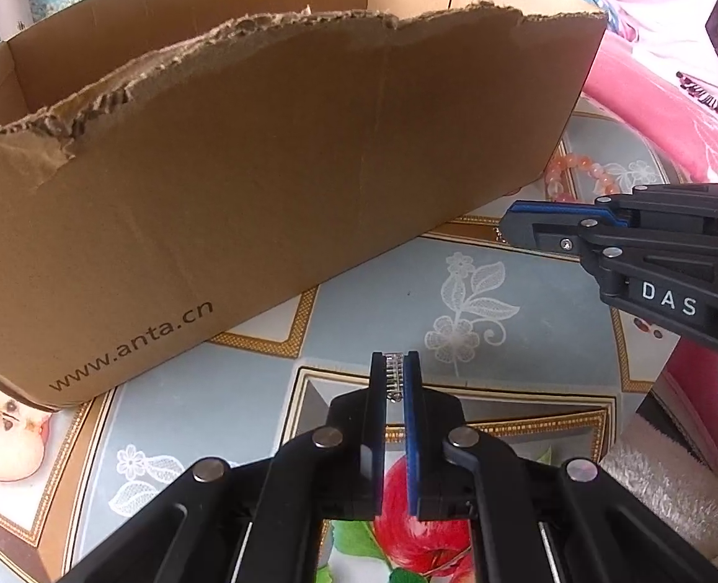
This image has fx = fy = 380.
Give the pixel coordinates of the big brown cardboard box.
<244, 187>
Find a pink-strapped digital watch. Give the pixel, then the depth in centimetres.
I'd need a view that shows the pink-strapped digital watch, and this one doesn't.
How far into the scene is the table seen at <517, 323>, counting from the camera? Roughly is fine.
16 cm
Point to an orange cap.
This photo doesn't show any orange cap.
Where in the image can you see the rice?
The camera can't see the rice from here.
